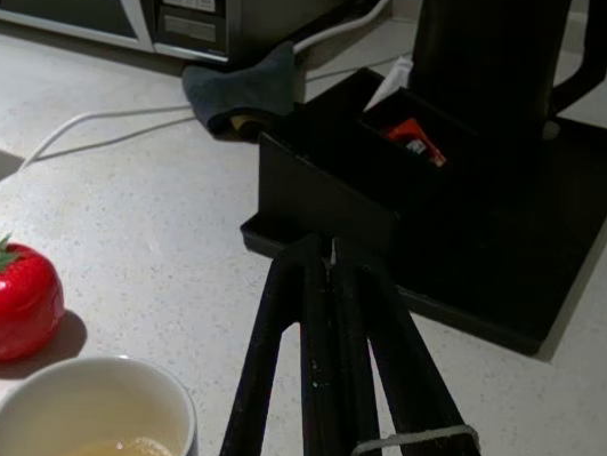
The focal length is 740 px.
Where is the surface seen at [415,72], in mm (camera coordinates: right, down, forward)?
(97, -133, 672)

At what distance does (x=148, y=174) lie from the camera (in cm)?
68.1

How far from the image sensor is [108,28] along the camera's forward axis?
85.4 cm

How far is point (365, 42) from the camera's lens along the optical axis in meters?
0.981

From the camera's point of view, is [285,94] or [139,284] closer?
[139,284]

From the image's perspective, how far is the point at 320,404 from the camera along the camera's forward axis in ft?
0.307

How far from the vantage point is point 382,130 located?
2.107 ft

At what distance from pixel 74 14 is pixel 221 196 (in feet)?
1.191

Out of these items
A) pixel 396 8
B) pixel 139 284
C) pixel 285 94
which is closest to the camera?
pixel 139 284

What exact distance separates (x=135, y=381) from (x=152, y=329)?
0.165 meters

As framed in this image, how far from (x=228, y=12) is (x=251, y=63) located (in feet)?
0.253

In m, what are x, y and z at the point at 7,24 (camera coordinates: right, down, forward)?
(-0.390, -0.266, 0.985)

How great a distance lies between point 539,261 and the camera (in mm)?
585

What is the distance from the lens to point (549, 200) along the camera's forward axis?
0.663m

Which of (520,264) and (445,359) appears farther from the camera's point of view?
(520,264)

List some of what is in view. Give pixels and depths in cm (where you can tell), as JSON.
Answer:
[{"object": "red tomato-shaped ornament", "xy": [1, 298], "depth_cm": 43.8}, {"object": "black tray", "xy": [557, 214], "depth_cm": 64.5}, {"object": "thin string", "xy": [411, 439]}]

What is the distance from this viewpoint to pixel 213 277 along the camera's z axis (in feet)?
1.833

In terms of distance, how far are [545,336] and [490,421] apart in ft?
0.263
